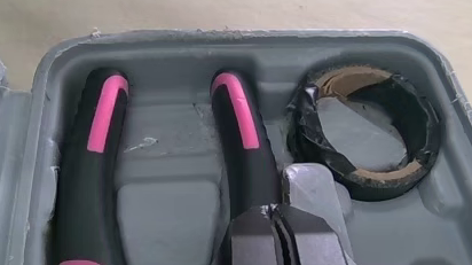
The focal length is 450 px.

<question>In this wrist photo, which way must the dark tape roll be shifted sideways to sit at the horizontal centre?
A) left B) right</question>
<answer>A) left</answer>
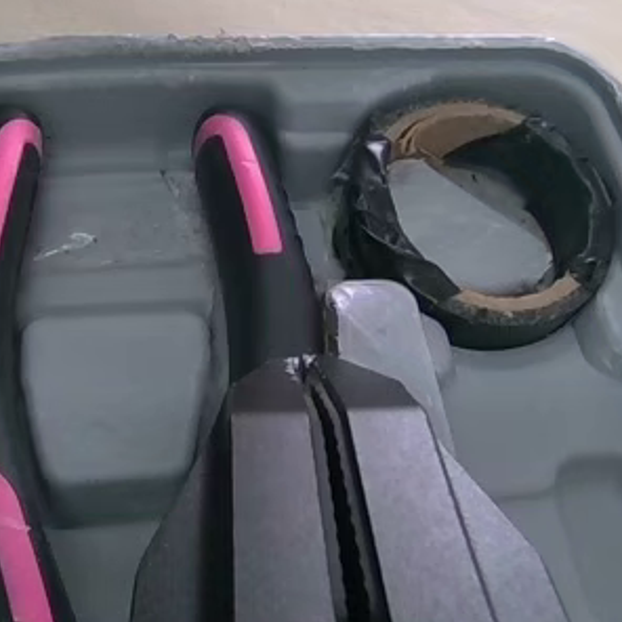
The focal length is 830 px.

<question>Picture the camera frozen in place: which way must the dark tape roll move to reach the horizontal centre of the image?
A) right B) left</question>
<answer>B) left</answer>
